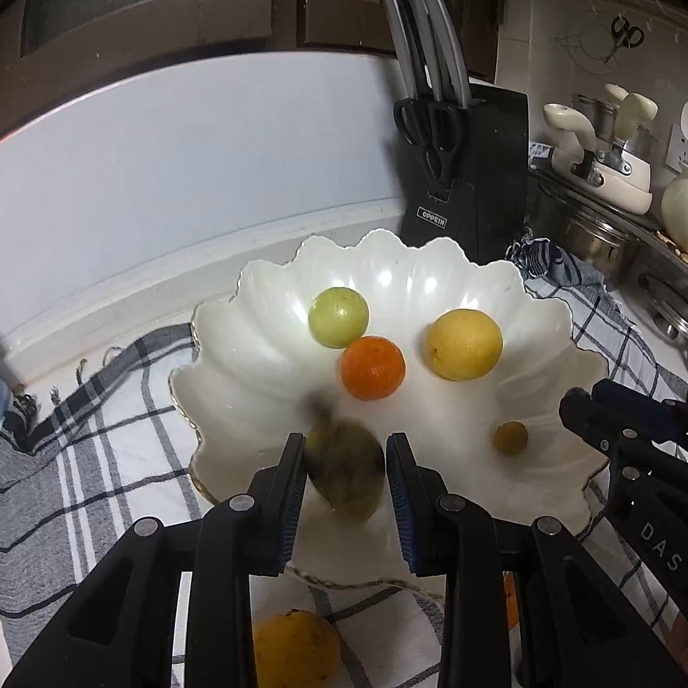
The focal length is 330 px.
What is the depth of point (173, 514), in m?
0.175
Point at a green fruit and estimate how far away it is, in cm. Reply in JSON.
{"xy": [337, 316], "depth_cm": 24.4}
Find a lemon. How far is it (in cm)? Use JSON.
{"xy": [462, 343], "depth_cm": 21.3}
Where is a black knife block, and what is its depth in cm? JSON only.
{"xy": [460, 174], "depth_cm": 27.1}
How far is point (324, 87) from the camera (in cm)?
23.9
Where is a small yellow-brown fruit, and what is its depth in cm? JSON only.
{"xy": [509, 437], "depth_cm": 19.5}
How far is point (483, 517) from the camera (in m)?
0.066
